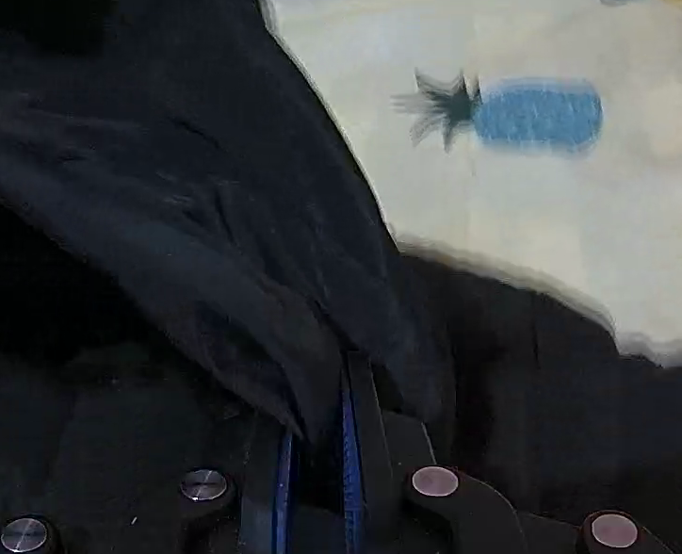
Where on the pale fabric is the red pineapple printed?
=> The pineapple is blue, near the upper right.
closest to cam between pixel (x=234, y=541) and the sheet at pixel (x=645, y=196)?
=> Pixel (x=234, y=541)
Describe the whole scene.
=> A gripper with blue-lined fingers is holding a piece of dark, wrinkled cloth that covers the left side of the view. At the upper right is a pale cream fabric printed with a blue pineapple with dark leaves. The image is dim and slightly blurred.
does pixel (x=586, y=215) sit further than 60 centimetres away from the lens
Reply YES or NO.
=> NO
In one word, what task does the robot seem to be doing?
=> Folding
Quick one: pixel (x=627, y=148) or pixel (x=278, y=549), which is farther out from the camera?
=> Pixel (x=627, y=148)
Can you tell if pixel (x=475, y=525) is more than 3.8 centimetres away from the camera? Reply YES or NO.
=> YES
